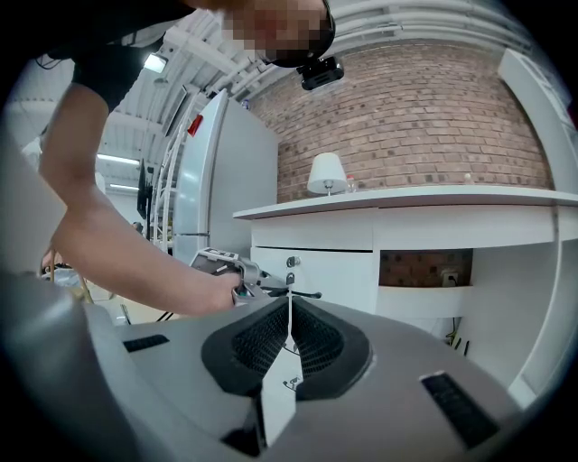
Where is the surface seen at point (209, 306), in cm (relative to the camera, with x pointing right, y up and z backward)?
(-9.7, -9.1, -13.4)

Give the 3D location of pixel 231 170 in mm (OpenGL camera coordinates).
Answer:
(-308, 297, -625)

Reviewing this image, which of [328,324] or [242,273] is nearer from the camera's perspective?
[328,324]

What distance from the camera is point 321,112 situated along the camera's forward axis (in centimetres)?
83.8

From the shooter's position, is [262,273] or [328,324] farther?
[262,273]

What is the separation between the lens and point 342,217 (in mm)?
250

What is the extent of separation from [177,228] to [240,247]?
42.1 centimetres

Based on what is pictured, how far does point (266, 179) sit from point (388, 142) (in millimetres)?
789

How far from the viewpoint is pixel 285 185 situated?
993 mm

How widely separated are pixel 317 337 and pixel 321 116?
1211mm

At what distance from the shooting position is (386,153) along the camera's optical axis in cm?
62.1

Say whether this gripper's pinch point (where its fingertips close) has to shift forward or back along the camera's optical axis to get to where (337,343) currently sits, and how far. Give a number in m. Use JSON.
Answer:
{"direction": "back", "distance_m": 0.054}

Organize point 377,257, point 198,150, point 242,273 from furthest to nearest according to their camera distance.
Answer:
point 198,150 > point 377,257 > point 242,273

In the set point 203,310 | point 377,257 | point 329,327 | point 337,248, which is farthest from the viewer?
point 337,248

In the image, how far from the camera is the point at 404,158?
570mm

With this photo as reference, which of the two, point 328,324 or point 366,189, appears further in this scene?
point 366,189

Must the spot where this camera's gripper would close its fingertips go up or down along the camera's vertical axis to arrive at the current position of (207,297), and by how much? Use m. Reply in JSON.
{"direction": "down", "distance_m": 0.027}

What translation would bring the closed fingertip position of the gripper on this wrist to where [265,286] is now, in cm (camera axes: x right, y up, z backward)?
(-4.2, -4.9, -12.3)

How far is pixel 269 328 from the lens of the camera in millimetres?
73

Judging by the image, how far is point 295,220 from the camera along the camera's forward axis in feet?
1.002

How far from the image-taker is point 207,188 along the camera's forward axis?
517 mm

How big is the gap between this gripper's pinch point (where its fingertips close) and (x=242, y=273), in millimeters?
103

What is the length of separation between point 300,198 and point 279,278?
68.8cm

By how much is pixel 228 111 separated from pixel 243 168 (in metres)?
0.344

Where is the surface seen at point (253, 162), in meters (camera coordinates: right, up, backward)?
(-0.235, 0.401, -0.752)

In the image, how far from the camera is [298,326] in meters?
0.088

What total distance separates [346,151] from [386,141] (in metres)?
0.249
